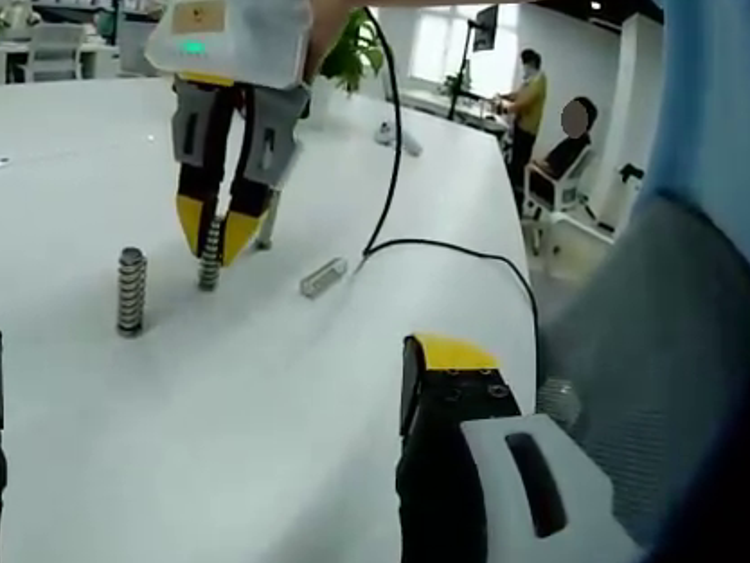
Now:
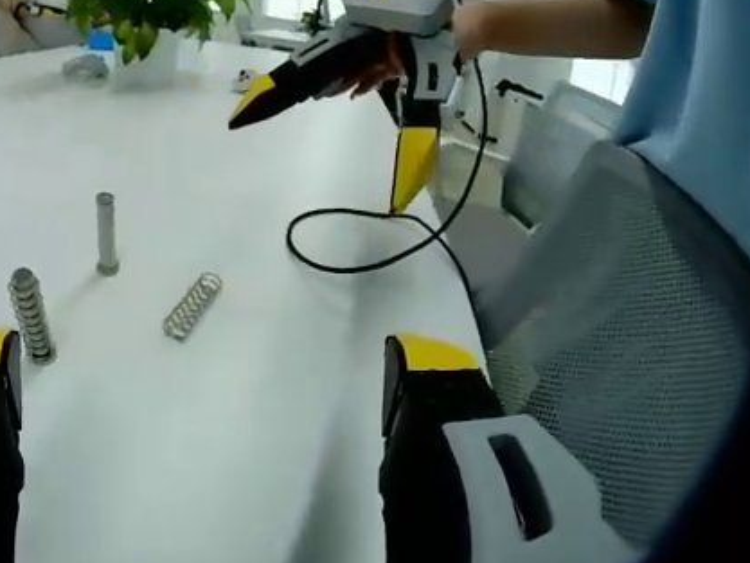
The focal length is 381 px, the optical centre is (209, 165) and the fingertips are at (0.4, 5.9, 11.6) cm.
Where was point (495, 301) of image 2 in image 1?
[556, 334]
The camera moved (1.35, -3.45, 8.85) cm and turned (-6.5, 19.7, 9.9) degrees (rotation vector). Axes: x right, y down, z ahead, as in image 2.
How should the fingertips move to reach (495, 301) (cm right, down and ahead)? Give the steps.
Match in image 1: (556, 334)
Lens distortion: too large to triangulate
Depth by eye ≈ 21.8 cm
Right of the camera ≈ 22.0 cm
Down from the camera ≈ 10.5 cm
From the fingertips = (right, down, depth) - fingertips = (22.0, 10.5, 21.8) - (0.4, 5.9, 11.6) = (21.6, 4.6, 10.2) cm
Would closing now pinch that exact spot? no
